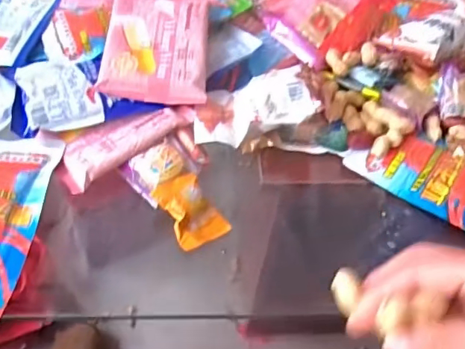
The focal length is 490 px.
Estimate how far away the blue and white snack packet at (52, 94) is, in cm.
47.3
